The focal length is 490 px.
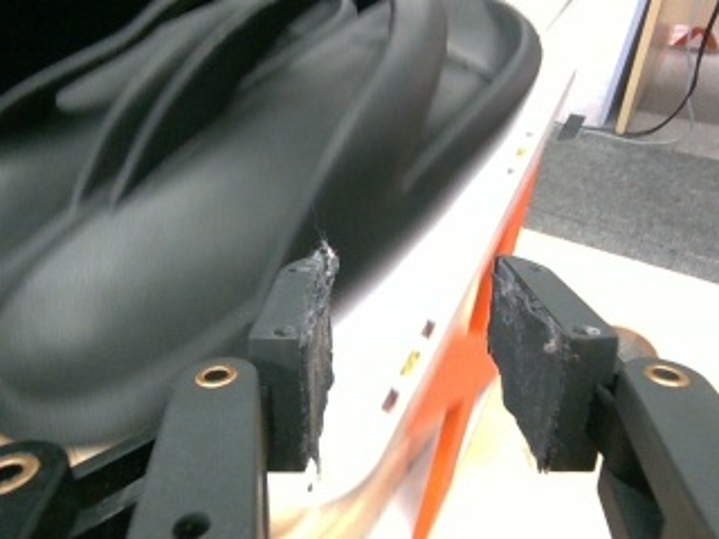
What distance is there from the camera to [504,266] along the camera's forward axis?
9.6 centimetres

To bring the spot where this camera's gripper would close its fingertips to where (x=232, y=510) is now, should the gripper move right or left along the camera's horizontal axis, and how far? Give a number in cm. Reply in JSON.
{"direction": "left", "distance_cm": 2.4}

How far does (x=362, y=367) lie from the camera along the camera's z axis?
149 mm

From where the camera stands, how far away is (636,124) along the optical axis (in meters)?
1.450

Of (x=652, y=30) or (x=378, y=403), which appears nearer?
(x=378, y=403)

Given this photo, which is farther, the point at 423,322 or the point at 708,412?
the point at 423,322

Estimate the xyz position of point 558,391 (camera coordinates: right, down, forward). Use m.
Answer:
(0.030, 0.019, 0.073)

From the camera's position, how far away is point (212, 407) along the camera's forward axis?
2.48 inches

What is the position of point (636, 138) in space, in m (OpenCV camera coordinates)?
(0.826, -0.391, 1.423)

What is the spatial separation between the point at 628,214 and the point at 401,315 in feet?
4.221

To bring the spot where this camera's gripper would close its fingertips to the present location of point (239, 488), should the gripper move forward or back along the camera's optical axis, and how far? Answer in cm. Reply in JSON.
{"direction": "back", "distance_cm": 6.1}

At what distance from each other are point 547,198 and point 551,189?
0.125ft

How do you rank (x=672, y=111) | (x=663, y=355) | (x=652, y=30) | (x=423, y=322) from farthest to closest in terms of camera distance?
(x=672, y=111), (x=652, y=30), (x=663, y=355), (x=423, y=322)

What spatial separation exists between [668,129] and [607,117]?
0.173m

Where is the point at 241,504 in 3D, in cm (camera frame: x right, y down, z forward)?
(-1.2, 2.4, 4.9)

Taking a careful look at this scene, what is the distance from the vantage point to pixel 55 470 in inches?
2.23

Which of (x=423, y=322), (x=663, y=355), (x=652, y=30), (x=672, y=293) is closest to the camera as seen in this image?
(x=423, y=322)

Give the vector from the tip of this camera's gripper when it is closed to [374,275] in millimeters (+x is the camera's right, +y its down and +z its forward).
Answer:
(-6, -4, 61)

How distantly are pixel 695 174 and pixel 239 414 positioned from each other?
1559mm

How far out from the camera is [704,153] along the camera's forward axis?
133.0 centimetres

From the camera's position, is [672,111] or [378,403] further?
[672,111]

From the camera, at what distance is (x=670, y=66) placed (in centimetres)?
162.6

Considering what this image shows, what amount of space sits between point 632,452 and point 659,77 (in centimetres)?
192.6

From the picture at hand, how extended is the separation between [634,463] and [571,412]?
0.036ft

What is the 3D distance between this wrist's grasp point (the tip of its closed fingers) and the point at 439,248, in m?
0.068

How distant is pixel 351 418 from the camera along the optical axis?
138mm

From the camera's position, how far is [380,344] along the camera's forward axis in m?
0.153
